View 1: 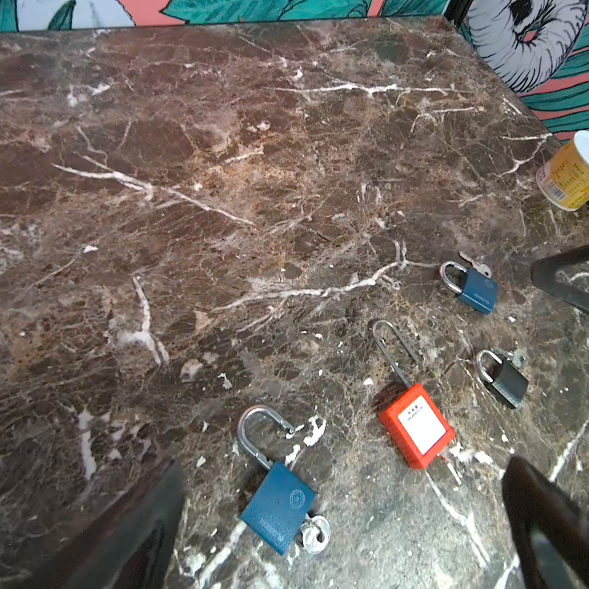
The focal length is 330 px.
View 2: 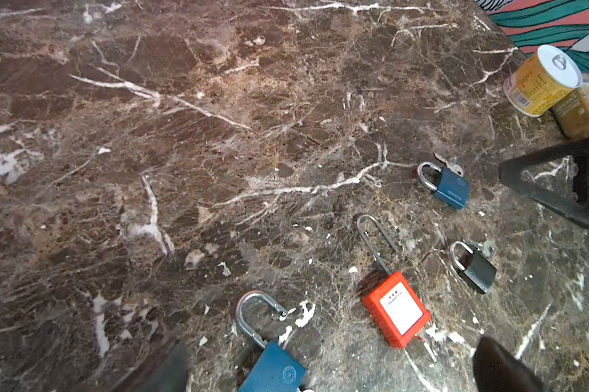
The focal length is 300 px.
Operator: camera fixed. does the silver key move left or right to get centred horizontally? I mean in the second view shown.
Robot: left
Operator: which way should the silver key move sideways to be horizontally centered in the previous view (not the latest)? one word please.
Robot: left
